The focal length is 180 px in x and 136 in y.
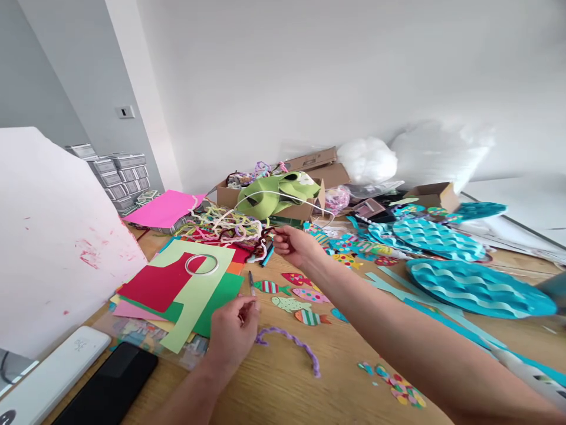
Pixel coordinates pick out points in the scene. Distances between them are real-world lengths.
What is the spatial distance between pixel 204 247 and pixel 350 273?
0.369 meters

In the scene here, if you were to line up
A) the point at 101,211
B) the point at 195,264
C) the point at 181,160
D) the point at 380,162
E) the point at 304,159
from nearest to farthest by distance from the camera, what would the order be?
the point at 101,211 → the point at 195,264 → the point at 380,162 → the point at 304,159 → the point at 181,160

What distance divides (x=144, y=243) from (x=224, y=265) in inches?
12.00

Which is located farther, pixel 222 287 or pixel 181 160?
pixel 181 160

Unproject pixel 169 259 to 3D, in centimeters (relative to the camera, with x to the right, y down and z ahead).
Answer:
(-30.8, 17.6, 44.9)

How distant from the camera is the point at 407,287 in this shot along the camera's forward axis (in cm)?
53.2

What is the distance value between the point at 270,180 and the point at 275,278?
0.324m

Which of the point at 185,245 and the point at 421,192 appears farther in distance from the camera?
the point at 421,192

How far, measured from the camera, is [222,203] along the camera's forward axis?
61.9cm

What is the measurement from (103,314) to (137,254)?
16.6cm

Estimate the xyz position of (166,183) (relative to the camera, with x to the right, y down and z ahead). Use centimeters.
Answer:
(-80.2, -27.3, 113.3)

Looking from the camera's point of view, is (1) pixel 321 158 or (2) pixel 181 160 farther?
(2) pixel 181 160

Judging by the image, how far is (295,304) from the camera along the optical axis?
41.4 centimetres

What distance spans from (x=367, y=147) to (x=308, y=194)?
1.778 feet

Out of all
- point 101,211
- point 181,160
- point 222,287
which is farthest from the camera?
point 181,160

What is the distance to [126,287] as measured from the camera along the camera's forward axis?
0.345 meters

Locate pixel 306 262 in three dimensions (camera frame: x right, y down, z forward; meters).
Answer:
(0.035, 0.107, 0.328)

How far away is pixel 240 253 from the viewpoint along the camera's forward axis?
51.2cm

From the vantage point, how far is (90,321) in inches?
10.59

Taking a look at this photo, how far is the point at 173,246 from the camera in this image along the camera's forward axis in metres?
0.497

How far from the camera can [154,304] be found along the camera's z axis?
1.074 ft

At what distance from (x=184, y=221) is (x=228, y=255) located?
23.9 cm

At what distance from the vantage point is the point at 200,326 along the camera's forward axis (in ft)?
1.024
